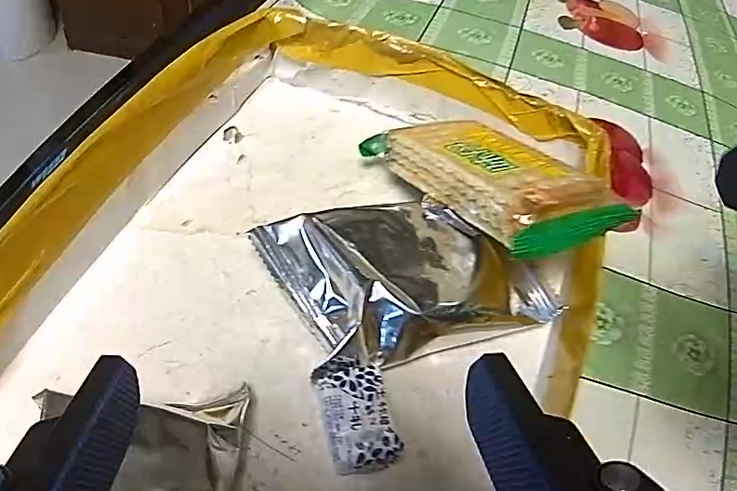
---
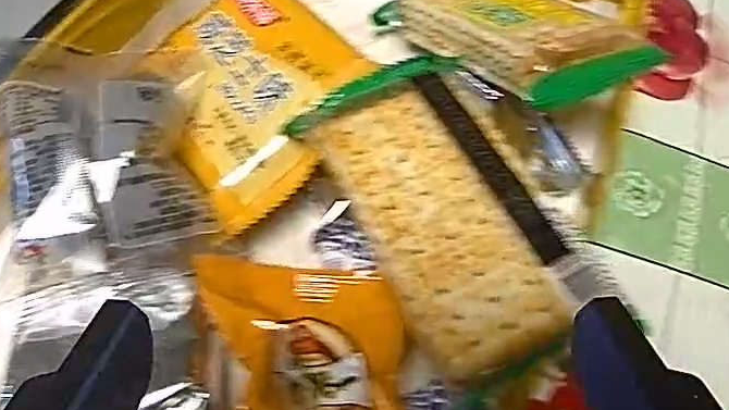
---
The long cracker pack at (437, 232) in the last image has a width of 4.4 cm.
